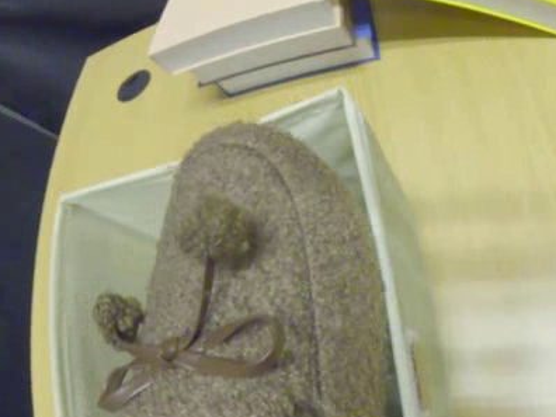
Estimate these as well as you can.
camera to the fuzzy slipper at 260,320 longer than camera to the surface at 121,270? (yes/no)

No.

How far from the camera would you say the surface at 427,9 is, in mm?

The range from the camera to the surface at 427,9 is 448 millimetres.

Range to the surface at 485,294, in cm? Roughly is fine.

The camera sees the surface at 485,294 at a depth of 30 centimetres.

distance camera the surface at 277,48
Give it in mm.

From the lens, the surface at 277,48 is about 392 millimetres away.

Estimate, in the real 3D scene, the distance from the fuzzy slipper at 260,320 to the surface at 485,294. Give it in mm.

Straight-line distance, the fuzzy slipper at 260,320 to the surface at 485,294: 234 millimetres.

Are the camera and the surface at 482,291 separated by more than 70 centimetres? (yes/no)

No.

